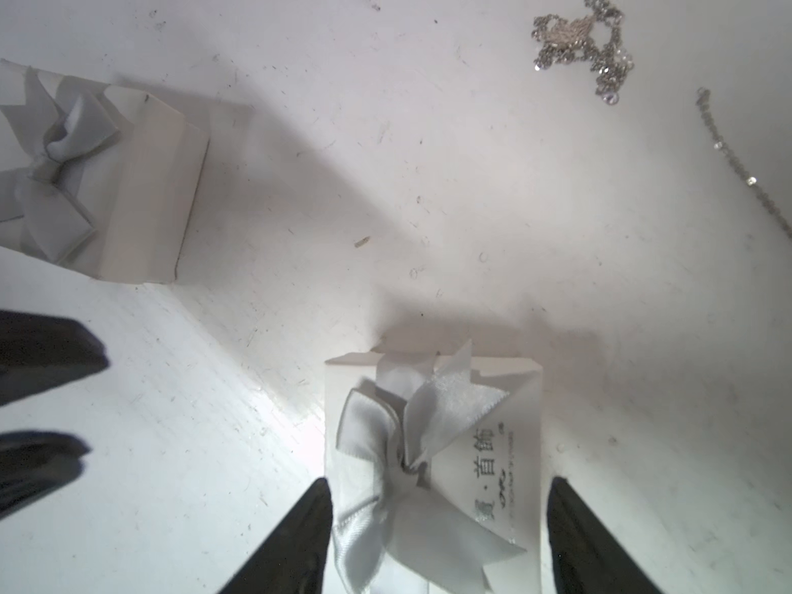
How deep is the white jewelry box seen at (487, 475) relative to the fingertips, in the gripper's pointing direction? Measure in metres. 0.017 metres
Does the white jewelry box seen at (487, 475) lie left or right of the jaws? right
